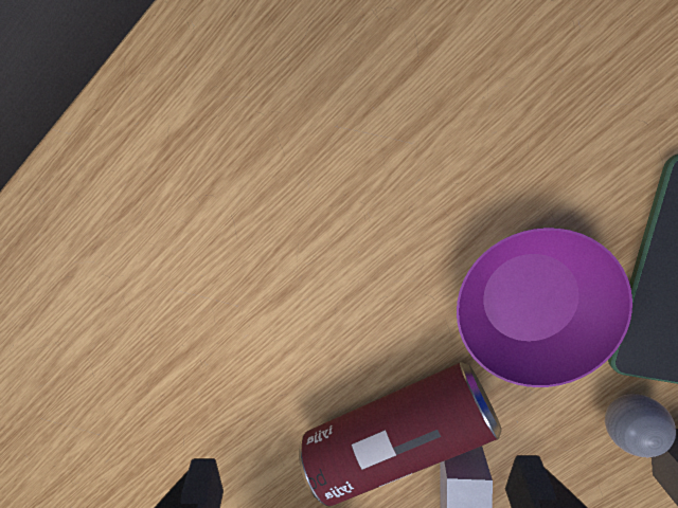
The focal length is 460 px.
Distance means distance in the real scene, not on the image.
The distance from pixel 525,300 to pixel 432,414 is 0.101m.
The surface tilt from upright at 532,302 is 90°.
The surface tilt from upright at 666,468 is 0°.
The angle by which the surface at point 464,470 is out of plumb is 0°.
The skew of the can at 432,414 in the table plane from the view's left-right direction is 30°.
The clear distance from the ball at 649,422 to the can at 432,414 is 0.072m.
